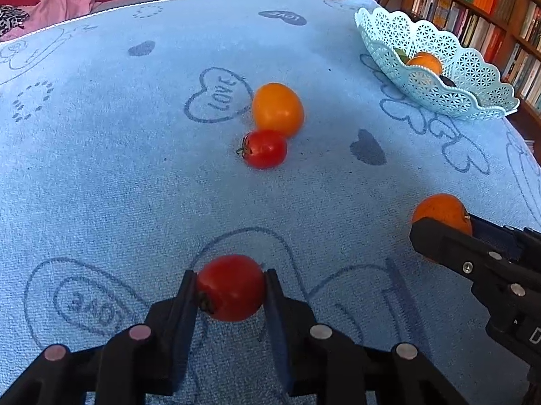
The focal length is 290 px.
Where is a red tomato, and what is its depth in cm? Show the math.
Position in the image: (232, 282)
Edges: (198, 291), (264, 285)
Apparent size = √((264 − 198)² + (291 − 285)²) = 66 px
Actual size ≈ 2.6 cm
Distance from the camera = focal length × actual size ÷ apparent size = 290 × 2.6 ÷ 66 = 11.4 cm
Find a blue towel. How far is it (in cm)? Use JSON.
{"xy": [79, 171], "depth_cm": 17.4}
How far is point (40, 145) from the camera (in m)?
0.19
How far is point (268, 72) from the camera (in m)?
0.25
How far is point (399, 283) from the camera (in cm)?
14.2
